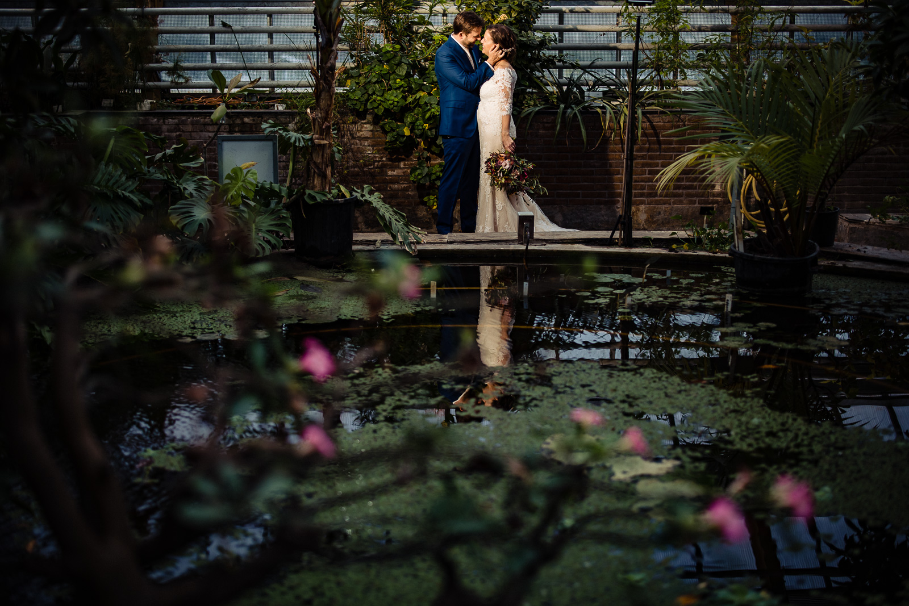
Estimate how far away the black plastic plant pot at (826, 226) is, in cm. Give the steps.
Endpoints: (829, 206), (821, 247)
True span ≈ 33.9 cm
Span in the image = √((829 - 821)² + (247 - 206)²) = 42 px
Focal length ≈ 810 px
Depth = focal length · true span / span in the image = 810 · 33.9 / 42 = 653.8 cm
